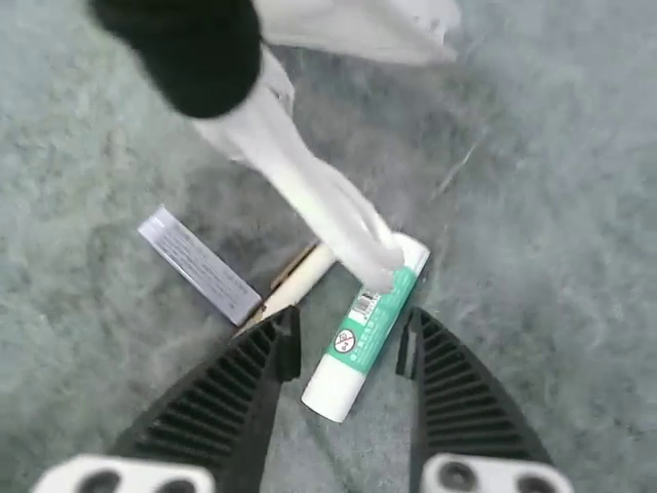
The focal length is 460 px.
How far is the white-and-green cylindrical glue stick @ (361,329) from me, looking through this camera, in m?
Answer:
about 0.186 m
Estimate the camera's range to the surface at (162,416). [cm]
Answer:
about 8.9 cm
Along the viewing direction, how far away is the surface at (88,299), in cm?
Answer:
about 20.8 cm
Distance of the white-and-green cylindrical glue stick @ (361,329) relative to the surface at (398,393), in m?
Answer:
about 0.036 m
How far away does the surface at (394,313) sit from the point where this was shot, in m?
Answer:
about 0.191 m
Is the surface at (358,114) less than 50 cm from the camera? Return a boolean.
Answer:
true
